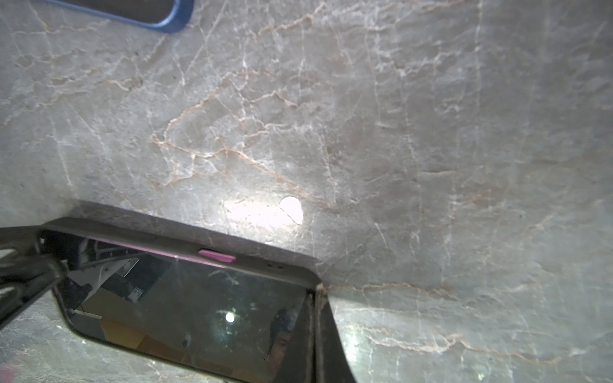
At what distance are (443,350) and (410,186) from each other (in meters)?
0.079

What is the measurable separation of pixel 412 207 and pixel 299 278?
56 mm

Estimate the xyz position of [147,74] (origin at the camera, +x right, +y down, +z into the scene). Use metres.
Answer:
(-0.069, -0.042, 0.089)

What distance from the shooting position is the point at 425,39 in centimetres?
6.9

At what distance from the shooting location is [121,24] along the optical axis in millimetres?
85

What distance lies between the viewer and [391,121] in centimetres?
7.8

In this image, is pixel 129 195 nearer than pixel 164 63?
No

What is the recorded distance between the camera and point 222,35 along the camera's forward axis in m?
0.080

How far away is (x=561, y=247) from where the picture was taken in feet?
0.262

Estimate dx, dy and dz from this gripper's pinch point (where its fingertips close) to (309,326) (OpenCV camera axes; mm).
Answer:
(-1, -5, -21)

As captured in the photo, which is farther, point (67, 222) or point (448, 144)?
point (67, 222)

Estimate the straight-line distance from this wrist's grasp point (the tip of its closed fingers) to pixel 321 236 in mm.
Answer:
29

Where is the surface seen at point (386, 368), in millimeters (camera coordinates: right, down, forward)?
(36, 89, 111)

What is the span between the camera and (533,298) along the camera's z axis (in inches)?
3.44

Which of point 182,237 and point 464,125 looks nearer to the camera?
point 464,125

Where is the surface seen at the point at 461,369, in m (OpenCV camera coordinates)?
(0.070, 0.083, 0.103)

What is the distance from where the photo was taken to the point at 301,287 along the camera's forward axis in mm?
97

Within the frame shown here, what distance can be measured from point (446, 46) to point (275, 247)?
0.098 metres

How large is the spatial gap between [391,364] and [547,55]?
0.439ft

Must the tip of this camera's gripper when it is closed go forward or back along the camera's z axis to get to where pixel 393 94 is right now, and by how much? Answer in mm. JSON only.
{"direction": "back", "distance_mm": 19}

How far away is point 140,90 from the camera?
9.2 cm

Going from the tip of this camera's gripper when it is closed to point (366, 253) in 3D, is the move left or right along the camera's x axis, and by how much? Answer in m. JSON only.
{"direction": "right", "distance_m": 0.024}

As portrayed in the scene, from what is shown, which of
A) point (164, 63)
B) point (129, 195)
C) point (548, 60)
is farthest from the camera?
point (129, 195)

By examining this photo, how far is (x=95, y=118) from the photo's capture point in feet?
0.326

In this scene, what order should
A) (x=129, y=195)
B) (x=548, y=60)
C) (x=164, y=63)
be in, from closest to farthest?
(x=548, y=60)
(x=164, y=63)
(x=129, y=195)

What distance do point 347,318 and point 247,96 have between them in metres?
0.105

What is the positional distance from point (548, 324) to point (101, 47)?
0.701 feet
